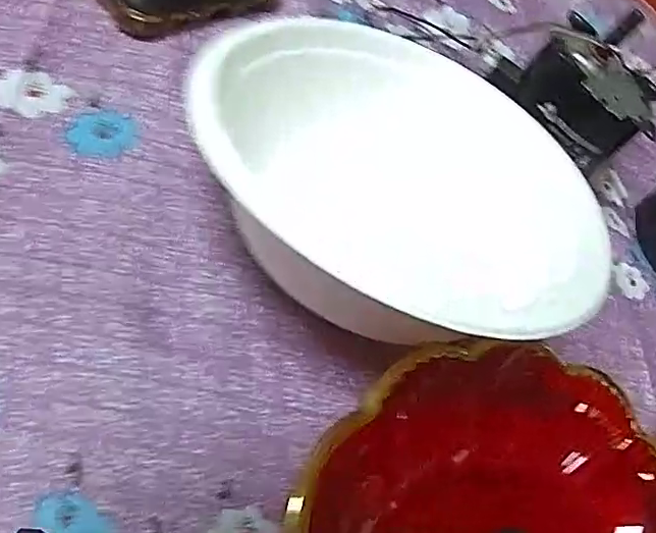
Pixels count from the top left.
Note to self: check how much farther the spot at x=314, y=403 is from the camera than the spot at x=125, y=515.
approx. 37 millimeters

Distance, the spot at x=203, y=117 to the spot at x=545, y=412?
approx. 134 millimeters

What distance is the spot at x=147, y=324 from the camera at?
approx. 165 millimeters

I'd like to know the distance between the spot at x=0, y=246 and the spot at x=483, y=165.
approx. 160 millimeters

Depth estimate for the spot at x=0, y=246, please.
approx. 156 millimeters

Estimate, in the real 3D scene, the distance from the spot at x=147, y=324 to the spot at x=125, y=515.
approx. 52 millimeters

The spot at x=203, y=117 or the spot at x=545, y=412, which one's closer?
the spot at x=203, y=117

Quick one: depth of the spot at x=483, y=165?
approx. 217 millimeters

